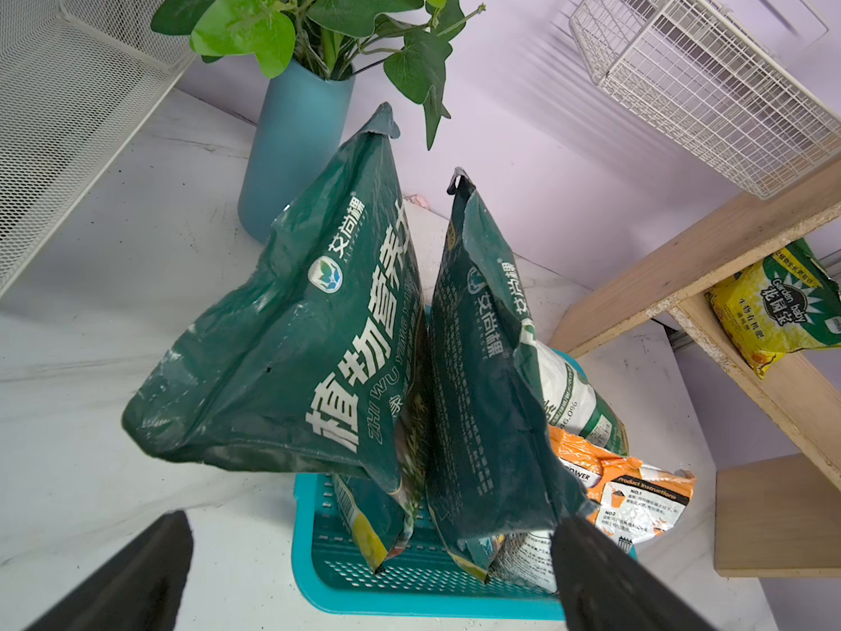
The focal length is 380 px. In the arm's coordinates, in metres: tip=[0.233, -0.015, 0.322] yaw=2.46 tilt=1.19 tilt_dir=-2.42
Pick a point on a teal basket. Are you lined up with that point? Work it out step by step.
Teal basket: pixel (422, 585)
Where the gripper would land if lowered vertically: (239, 618)
Gap right in the picture: about 0.125 m
Gap up in the picture: about 0.018 m
Picture right, in the arm's axes = (cos(yaw), sin(yaw)) = (cos(2.46), sin(2.46)) = (-0.777, 0.630)
Picture up, in the arm's axes = (-sin(yaw), cos(yaw)) = (-0.630, -0.777)
Move = gap right * picture right + gap up * picture up = 0.125 * (-0.777, 0.630) + 0.018 * (-0.630, -0.777) = (-0.108, 0.065) m
New position = tip + move = (0.233, -0.015) + (-0.108, 0.065) = (0.125, 0.050) m
Length of the move = sqrt((-0.108)^2 + 0.065^2) = 0.126 m
Lined up (within 0.02 m)? 0.126 >= 0.02, so no
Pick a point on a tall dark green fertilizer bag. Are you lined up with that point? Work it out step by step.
Tall dark green fertilizer bag: pixel (283, 386)
Where the gripper would land if lowered vertically: (239, 618)
Gap right in the picture: about -0.025 m (as if seen from straight overhead; perspective puts the point's pixel right of the landing spot)
Gap up in the picture: about 0.056 m
Picture right, in the arm's axes = (cos(yaw), sin(yaw)) = (cos(2.46), sin(2.46)) = (-0.777, 0.630)
Picture up, in the arm's axes = (-sin(yaw), cos(yaw)) = (-0.630, -0.777)
Move = gap right * picture right + gap up * picture up = -0.025 * (-0.777, 0.630) + 0.056 * (-0.630, -0.777) = (-0.016, -0.059) m
New position = tip + move = (0.233, -0.015) + (-0.016, -0.059) = (0.217, -0.074) m
Length of the move = sqrt((-0.016)^2 + (-0.059)^2) = 0.061 m
Lined up (within 0.02 m)? 0.061 >= 0.02, so no
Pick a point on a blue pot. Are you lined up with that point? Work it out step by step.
Blue pot: pixel (305, 105)
Where the gripper would land if lowered vertically: (239, 618)
Gap right in the picture: about -0.045 m (as if seen from straight overhead; perspective puts the point's pixel right of the landing spot)
Gap up in the picture: about 0.343 m
Picture right, in the arm's axes = (cos(yaw), sin(yaw)) = (cos(2.46), sin(2.46)) = (-0.777, 0.630)
Picture up, in the arm's axes = (-sin(yaw), cos(yaw)) = (-0.630, -0.777)
Move = gap right * picture right + gap up * picture up = -0.045 * (-0.777, 0.630) + 0.343 * (-0.630, -0.777) = (-0.181, -0.295) m
New position = tip + move = (0.233, -0.015) + (-0.181, -0.295) = (0.052, -0.310) m
Length of the move = sqrt((-0.181)^2 + (-0.295)^2) = 0.346 m
Lined up (within 0.02 m)? 0.346 >= 0.02, so no
